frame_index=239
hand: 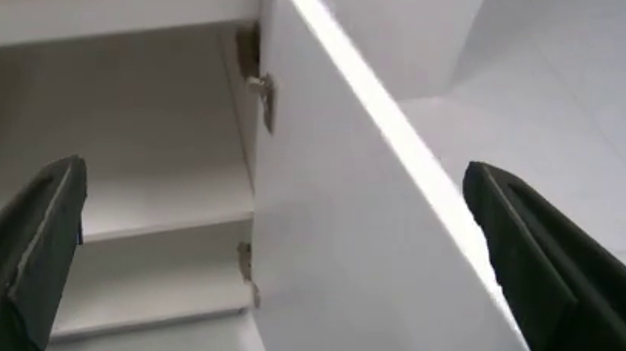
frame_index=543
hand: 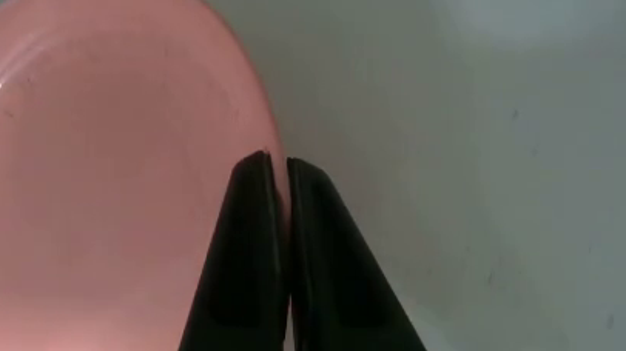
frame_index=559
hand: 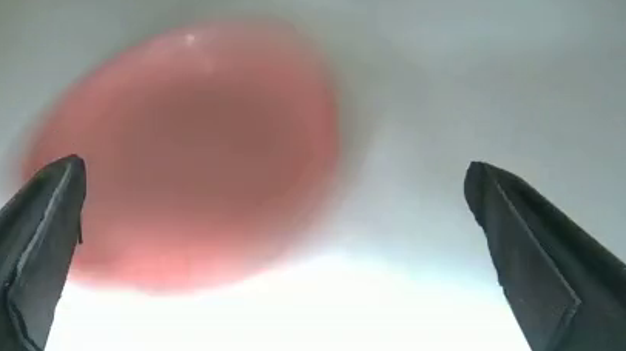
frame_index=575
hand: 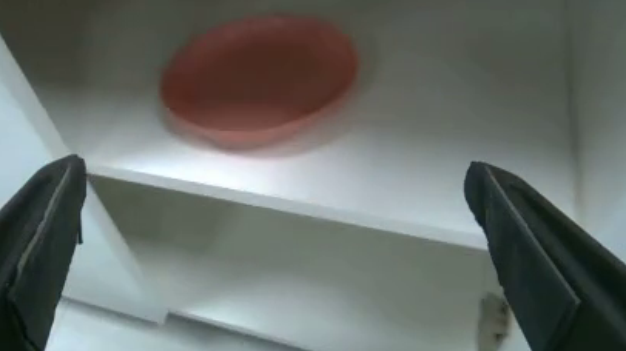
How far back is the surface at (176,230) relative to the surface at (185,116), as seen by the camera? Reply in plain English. 26.5 centimetres behind.
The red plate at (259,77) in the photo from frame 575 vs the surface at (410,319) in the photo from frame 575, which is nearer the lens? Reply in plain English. Going with the red plate at (259,77) in the photo from frame 575.
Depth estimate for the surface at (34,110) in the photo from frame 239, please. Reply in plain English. Roughly 67.2 centimetres.
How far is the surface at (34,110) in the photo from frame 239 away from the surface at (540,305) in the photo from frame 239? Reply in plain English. Estimated: 73.1 centimetres.
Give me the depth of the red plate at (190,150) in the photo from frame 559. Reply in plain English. Roughly 27.9 centimetres.
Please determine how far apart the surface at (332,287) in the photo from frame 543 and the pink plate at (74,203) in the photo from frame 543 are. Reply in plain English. Looks like 10.4 centimetres.
